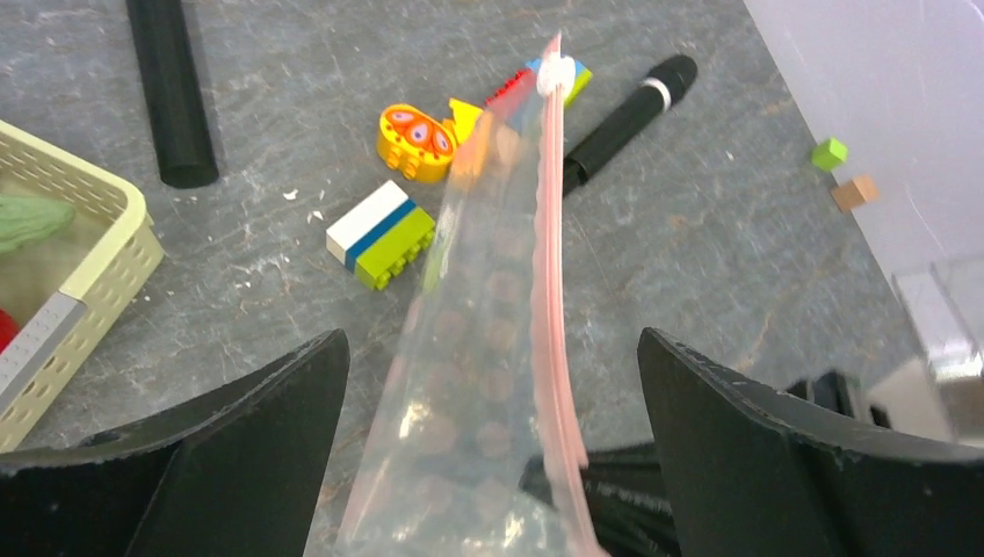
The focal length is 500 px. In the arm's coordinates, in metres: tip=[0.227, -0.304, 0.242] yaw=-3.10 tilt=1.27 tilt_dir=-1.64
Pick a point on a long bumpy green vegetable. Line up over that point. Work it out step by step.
Long bumpy green vegetable: pixel (35, 217)
Spot straight below the gripper: (394, 417)
Gap right in the image ≈ -0.193 m
Gap up in the image ≈ 0.084 m
Image right, in the arm's axes = (cos(yaw), sin(yaw)) = (cos(-3.10), sin(-3.10)) = (-0.999, -0.042)
Image up, in the arm's axes = (-sin(yaw), cos(yaw)) = (0.042, -0.999)
Move = gap right · image right + gap up · image up = -0.193 · (-0.999, -0.042) + 0.084 · (0.042, -0.999) = (0.196, -0.076) m
New position = tip + move = (0.227, -0.304) + (0.196, -0.076) = (0.423, -0.380) m
Length of the move = √(0.196² + (-0.076)²) = 0.210 m
Lined up already (within 0.02 m)? 0.210 ≥ 0.02, so no
